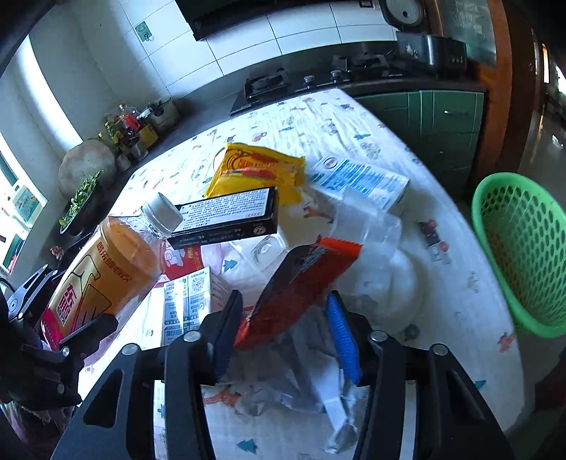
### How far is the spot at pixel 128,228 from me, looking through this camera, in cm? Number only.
12.1

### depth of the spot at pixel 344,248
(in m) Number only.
0.119

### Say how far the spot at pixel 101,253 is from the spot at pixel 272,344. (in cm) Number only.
14.2

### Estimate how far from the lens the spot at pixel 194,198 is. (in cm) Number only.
35.8

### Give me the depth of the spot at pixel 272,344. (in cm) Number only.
16.0

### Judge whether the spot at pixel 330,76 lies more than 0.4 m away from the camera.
Yep.

